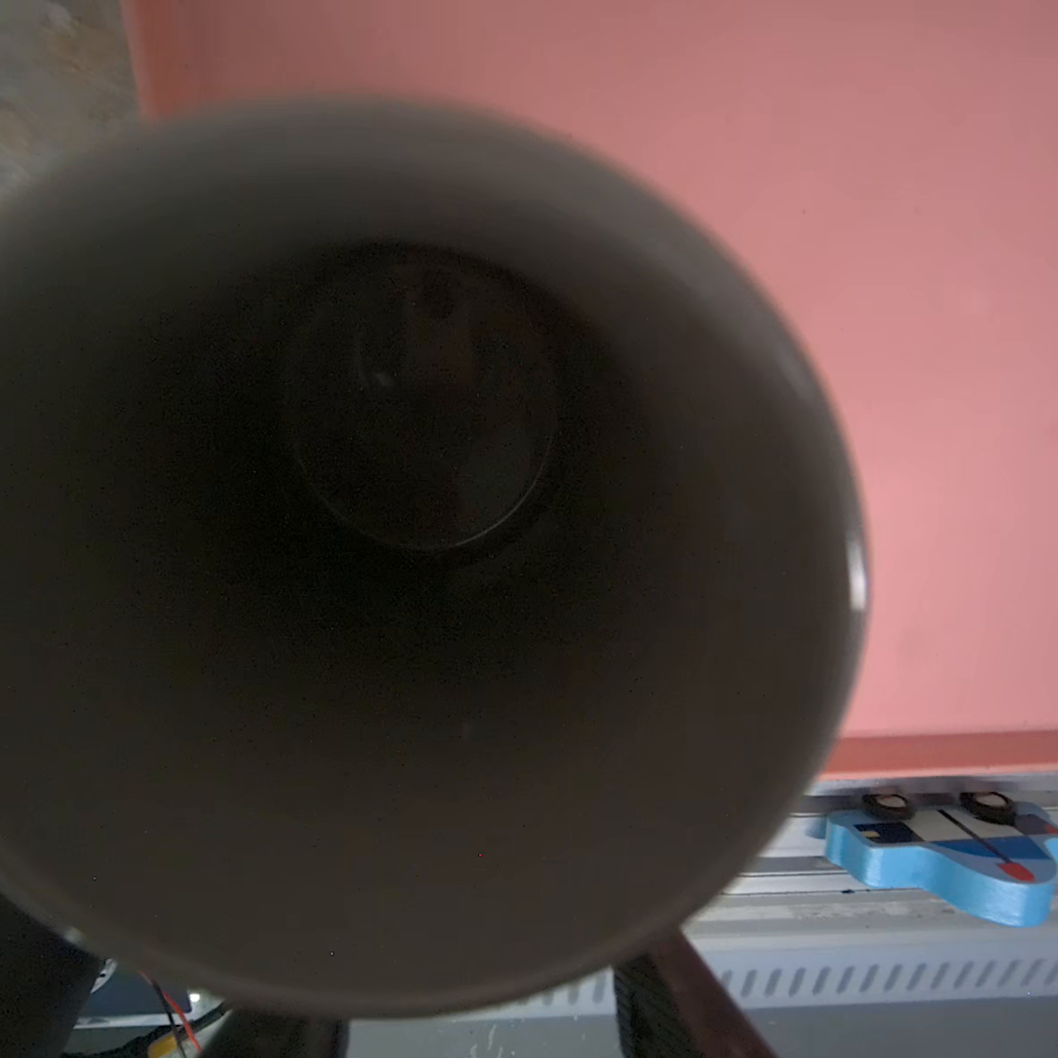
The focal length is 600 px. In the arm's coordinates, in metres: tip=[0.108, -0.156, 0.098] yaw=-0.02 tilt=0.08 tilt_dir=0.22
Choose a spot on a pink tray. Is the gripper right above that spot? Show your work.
Pink tray: at (1041, 206)
Spot straight below the gripper: (468, 600)
Offset right in the picture ≈ 0.136 m
Offset up in the picture ≈ 0.095 m
Picture right, in the arm's axes = (cos(yaw), sin(yaw)) = (cos(-0.02), sin(-0.02)) = (1.000, -0.020)
Picture up, in the arm's axes = (-sin(yaw), cos(yaw)) = (0.020, 1.000)
Move = offset right × picture right + offset up × picture up = 0.136 × (1.000, -0.020) + 0.095 × (0.020, 1.000) = (0.138, 0.092) m
Target = tip + move = (0.108, -0.156) + (0.138, 0.092) = (0.246, -0.064) m
Length of the move = √(0.138² + 0.092²) = 0.166 m
Lined up (within 0.02 m)? 0.166 ≥ 0.02, so no
